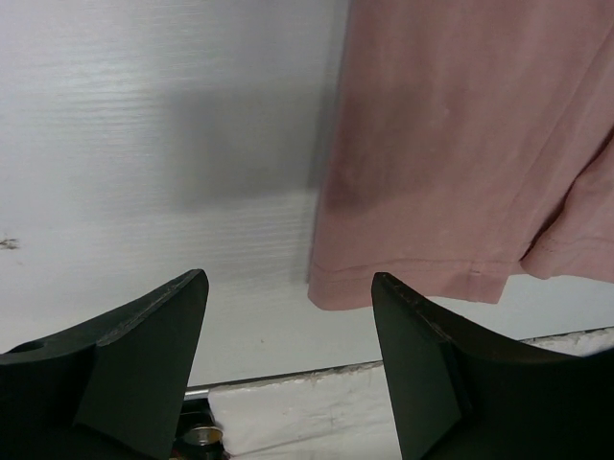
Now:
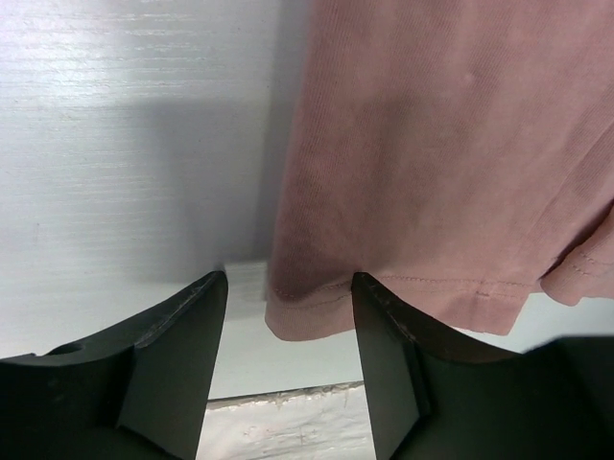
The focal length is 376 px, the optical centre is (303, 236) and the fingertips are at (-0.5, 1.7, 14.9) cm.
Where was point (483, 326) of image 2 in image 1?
[476, 297]
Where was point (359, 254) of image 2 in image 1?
[378, 241]
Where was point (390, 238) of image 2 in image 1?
[400, 227]
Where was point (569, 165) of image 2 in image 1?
[526, 166]
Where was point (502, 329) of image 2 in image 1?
[492, 298]
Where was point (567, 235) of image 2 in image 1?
[532, 221]
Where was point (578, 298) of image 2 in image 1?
[550, 274]
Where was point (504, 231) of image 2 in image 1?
[485, 219]
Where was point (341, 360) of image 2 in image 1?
[365, 338]
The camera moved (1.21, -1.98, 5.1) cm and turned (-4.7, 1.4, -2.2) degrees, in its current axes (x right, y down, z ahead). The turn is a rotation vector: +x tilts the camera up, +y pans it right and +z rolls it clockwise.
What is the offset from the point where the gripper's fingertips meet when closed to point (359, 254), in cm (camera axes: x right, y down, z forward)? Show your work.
In image 1: (378, 241)
Lens distortion: small
With the camera's turn undone = (378, 241) rotated by (4.7, -1.4, 2.2) degrees = (369, 213)
Parallax in y = 213 - 254 = -41 px
Pixels from centre = 213 - 236 = -23 px
Depth = (focal length · move down - pixels from centre · move ahead) / parallax = (376 · (-1.98) - (-23) · 5.1) / (-41) = (-744.48 - (-117.3)) / (-41) = -627.18 / (-41) = 15.3 cm
Right of the camera = (x - centre x) · depth / focal length = (359 - 303) · 15.3 / 376 = 2.3 cm
Down from the camera = (y - centre y) · depth / focal length = (254 - 236) · 15.3 / 376 = 0.7 cm
Offset = (right, down, depth) - fingertips = (2.3, 0.7, 15.3) - (-0.5, 1.7, 14.9) = (2.8, -1.0, 0.4) cm
Between the fingers? maybe
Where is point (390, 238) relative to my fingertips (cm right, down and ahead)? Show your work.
In image 1: (400, 227)
Lens distortion: small
With the camera's turn undone = (400, 227) rotated by (4.7, -1.4, 2.2) degrees = (392, 200)
Parallax in y = 200 - 238 = -38 px
Pixels from centre = 200 - 236 = -36 px
Depth = (focal length · move down - pixels from centre · move ahead) / parallax = (376 · (-1.98) - (-36) · 5.1) / (-38) = (-744.48 - (-183.6)) / (-38) = -560.88 / (-38) = 14.8 cm
Right of the camera = (x - centre x) · depth / focal length = (390 - 303) · 14.8 / 376 = 3.4 cm
Down from the camera = (y - centre y) · depth / focal length = (238 - 236) · 14.8 / 376 = 0.1 cm
Offset = (right, down, depth) - fingertips = (3.4, 0.1, 14.8) - (-0.5, 1.7, 14.9) = (3.9, -1.6, -0.1) cm
Between the fingers? maybe
